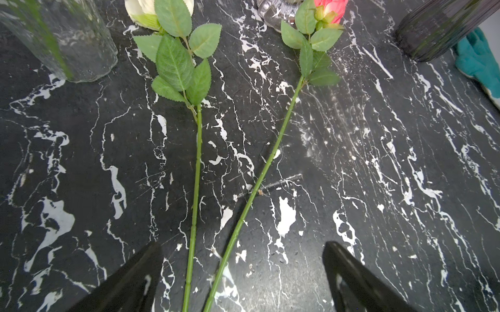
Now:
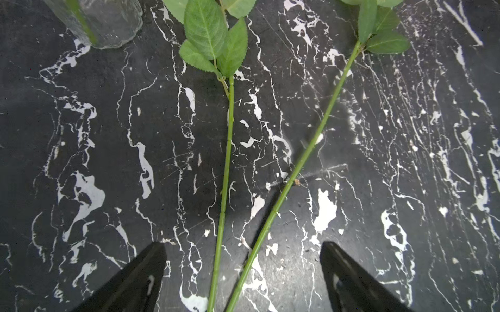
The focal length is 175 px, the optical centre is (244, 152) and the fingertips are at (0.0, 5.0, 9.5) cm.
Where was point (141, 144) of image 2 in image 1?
[114, 167]
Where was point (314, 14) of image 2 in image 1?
[266, 55]
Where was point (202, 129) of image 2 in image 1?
[174, 150]
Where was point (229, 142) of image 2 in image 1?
[198, 160]
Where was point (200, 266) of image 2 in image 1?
[173, 280]
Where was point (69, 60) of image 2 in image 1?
[43, 92]
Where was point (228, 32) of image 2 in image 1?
[195, 69]
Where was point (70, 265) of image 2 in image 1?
[32, 296]
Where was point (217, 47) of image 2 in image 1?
[185, 81]
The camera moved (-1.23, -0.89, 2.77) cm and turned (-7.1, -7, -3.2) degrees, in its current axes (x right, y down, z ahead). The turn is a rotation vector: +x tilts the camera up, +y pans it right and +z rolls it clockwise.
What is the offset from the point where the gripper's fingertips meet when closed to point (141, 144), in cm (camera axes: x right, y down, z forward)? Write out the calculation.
In image 1: (114, 167)
Lens distortion: small
Without the rotation = (114, 167) rotated by (7.1, 7, 3.2) degrees = (145, 139)
Shift in y = 139 - 144 = -5 px, too small to triangulate
Depth by eye: about 17.6 cm
Right of the camera = (x - centre x) * depth / focal length = (141 - 244) * 17.6 / 175 = -10.4 cm
Down from the camera = (y - centre y) * depth / focal length = (144 - 152) * 17.6 / 175 = -0.8 cm
Offset = (right, down, depth) - fingertips = (-10.4, -0.8, 17.6) - (0.0, 5.0, 9.5) = (-10.4, -5.8, 8.1) cm
Between the fingers? no
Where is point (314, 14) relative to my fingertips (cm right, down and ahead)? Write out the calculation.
In image 1: (266, 55)
Lens distortion: small, but non-square pixels can throw off triangulation
Depth by eye: about 22.6 cm
Right of the camera: about 9.0 cm
Down from the camera: about -16.7 cm
Offset = (right, down, depth) - fingertips = (9.0, -16.7, 22.6) - (0.0, 5.0, 9.5) = (9.0, -21.7, 13.1) cm
Between the fingers? no
